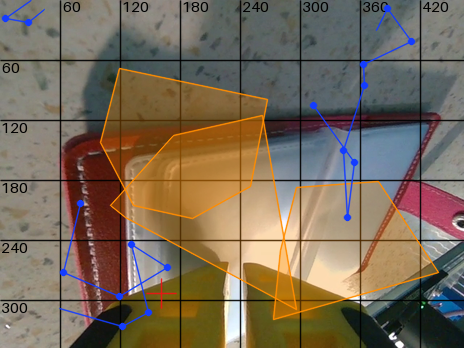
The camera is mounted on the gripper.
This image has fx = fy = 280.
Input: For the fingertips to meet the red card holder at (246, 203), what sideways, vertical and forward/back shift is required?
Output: 0 cm to the right, then 3 cm up, then 0 cm forward
